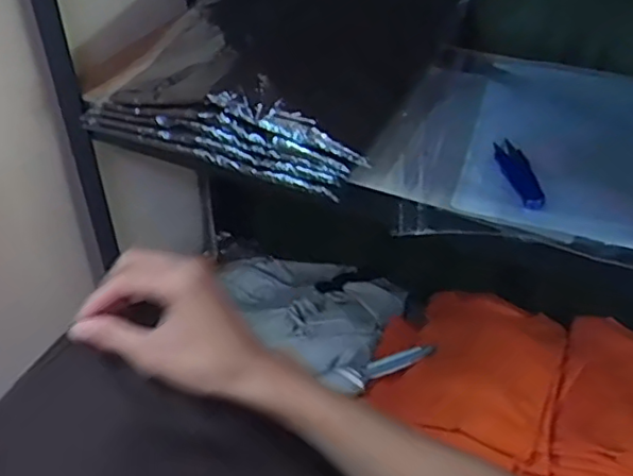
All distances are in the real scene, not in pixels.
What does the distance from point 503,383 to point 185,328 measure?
1.887ft

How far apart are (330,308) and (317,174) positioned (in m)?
0.53

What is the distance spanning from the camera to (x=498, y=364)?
2.964ft

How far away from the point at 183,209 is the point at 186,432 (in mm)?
790

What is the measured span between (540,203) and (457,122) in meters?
0.15

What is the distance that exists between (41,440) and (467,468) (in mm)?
299

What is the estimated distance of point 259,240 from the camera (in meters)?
1.27

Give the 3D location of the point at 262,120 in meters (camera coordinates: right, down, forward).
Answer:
(-0.046, -0.102, 0.564)

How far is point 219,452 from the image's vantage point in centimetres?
45.5

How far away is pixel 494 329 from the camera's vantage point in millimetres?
962

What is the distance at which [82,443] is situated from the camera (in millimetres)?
440

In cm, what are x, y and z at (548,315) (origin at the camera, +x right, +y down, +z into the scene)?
(34.7, 11.5, 97.2)

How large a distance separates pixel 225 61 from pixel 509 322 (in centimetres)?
59.4

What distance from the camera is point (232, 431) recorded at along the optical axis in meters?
0.46

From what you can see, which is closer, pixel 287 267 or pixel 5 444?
pixel 5 444

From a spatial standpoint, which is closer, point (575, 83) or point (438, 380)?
point (575, 83)

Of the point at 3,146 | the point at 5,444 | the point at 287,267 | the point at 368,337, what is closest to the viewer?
the point at 5,444

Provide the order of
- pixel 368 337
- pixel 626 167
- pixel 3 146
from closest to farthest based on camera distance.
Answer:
pixel 626 167
pixel 3 146
pixel 368 337

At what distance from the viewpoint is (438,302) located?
40.70 inches

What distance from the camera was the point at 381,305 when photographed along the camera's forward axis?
108.9 cm

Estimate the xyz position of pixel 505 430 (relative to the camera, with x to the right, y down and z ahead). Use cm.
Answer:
(24.3, 24.9, 83.9)

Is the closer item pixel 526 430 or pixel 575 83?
pixel 575 83

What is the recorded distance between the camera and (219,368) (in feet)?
1.46
